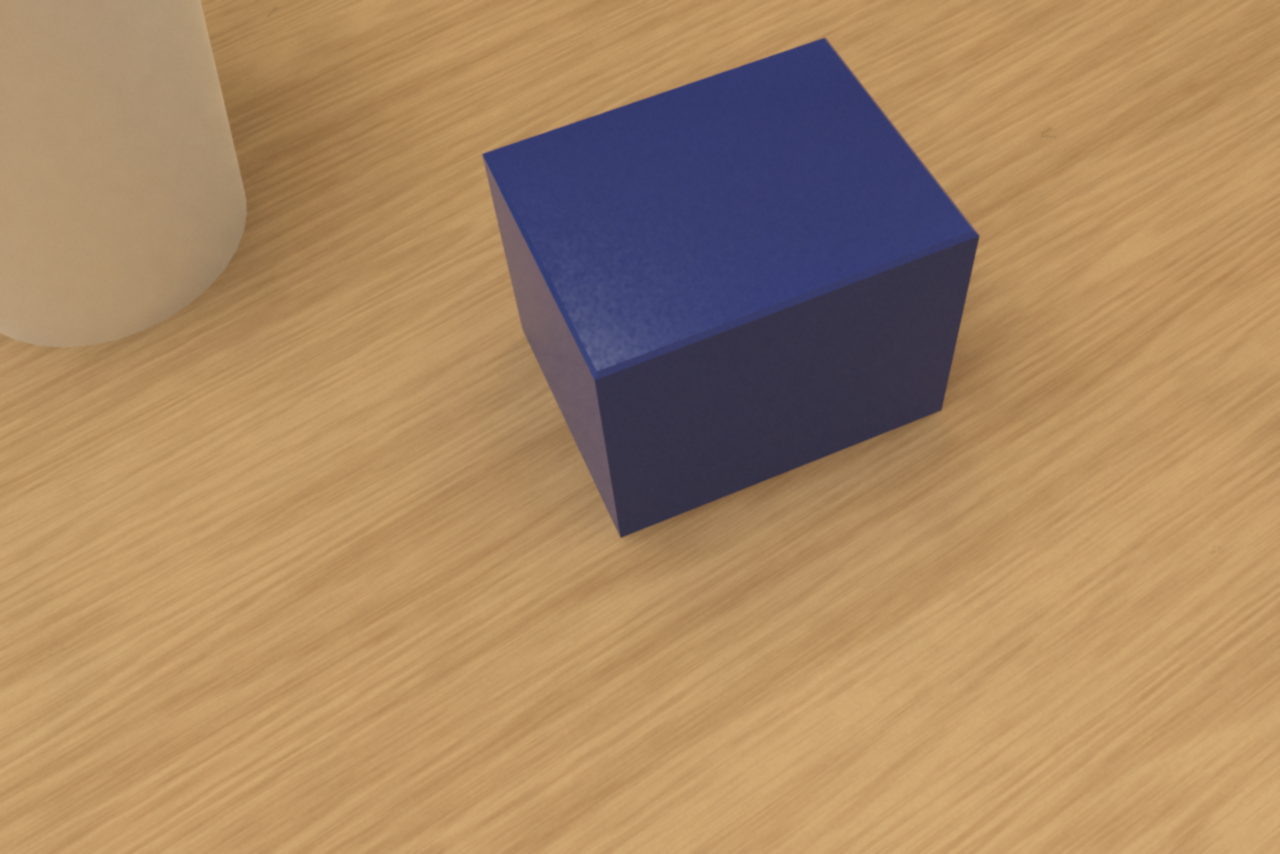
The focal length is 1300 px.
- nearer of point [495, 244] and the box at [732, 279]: box at [732, 279]
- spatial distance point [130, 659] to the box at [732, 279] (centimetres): 13
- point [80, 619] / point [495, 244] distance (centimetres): 11
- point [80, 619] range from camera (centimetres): 24
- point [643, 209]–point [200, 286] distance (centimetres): 11
